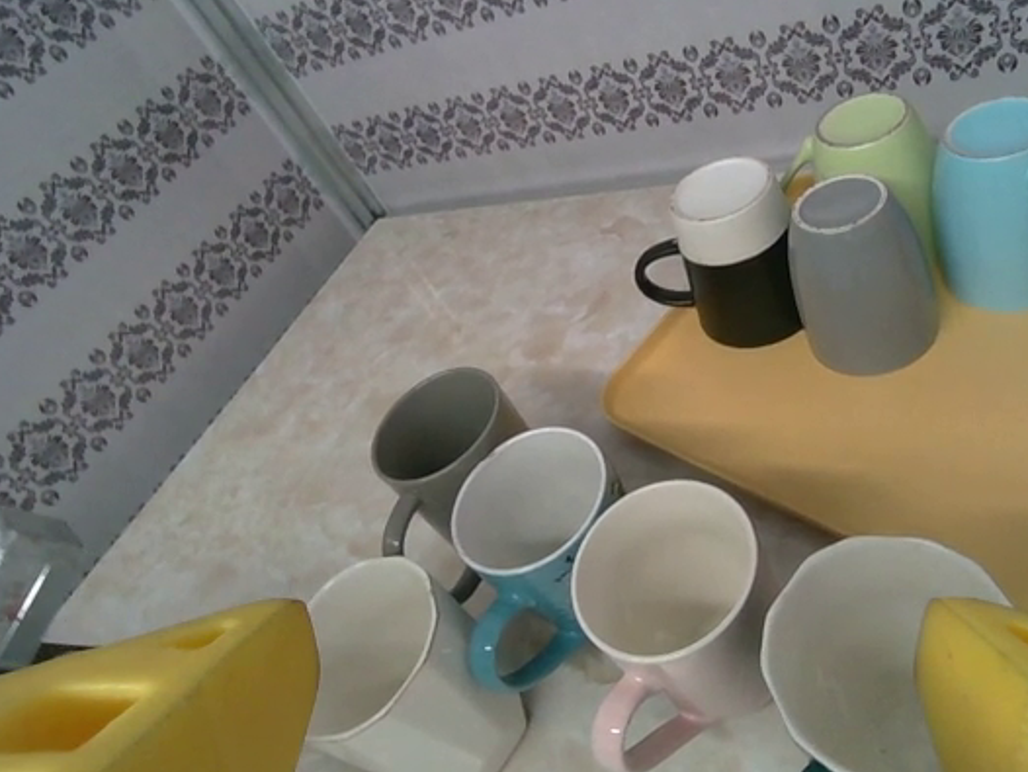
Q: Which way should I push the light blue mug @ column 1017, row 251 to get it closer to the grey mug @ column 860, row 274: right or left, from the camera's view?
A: left
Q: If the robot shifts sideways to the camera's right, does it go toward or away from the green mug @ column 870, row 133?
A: toward
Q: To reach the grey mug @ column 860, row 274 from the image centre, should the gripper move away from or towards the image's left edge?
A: away from
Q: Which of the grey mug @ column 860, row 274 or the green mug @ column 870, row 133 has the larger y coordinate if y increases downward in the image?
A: the grey mug
